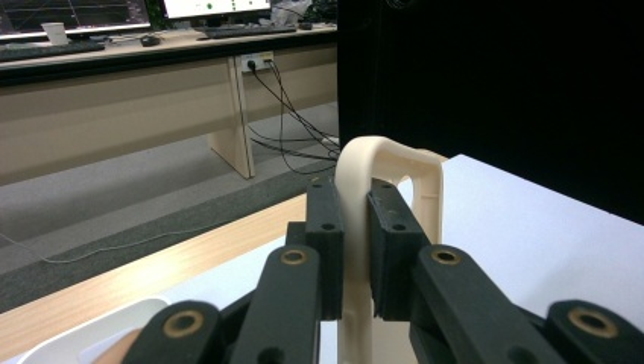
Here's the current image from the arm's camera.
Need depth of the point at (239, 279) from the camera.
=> roughly 0.38 m
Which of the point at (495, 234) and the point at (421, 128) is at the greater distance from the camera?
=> the point at (421, 128)
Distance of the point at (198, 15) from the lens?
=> roughly 1.45 m
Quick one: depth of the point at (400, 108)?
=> roughly 1.24 m
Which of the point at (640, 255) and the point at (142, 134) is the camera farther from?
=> the point at (142, 134)
